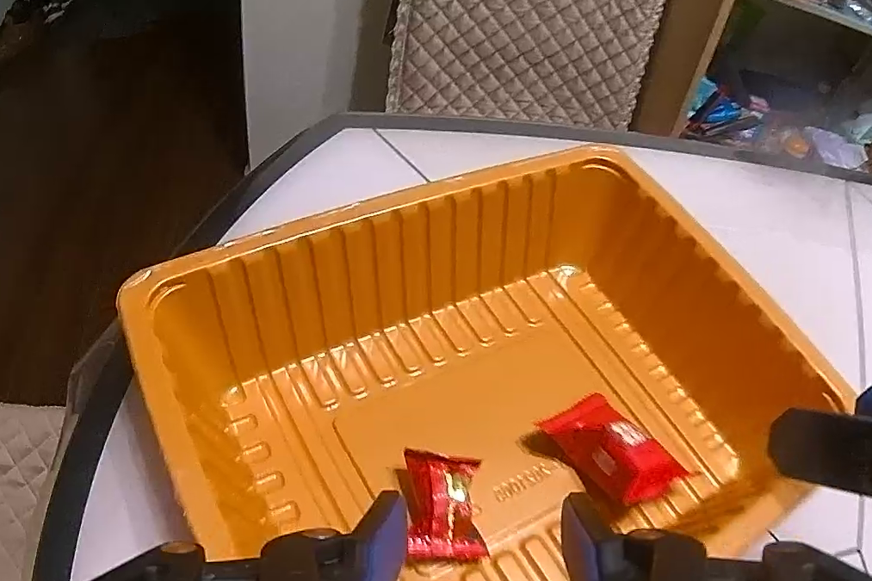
Q1. In the camera's view, should the gripper head right or left to get from the smaller candy at (442,504) to the larger candy at (612,460)?
A) left
B) right
A1. B) right

Q2. If the larger candy at (612,460) had been mistakenly moved to exactly where the smaller candy at (442,504) is, which way would it need to go back in the image, left or right?
A) left
B) right
A2. B) right

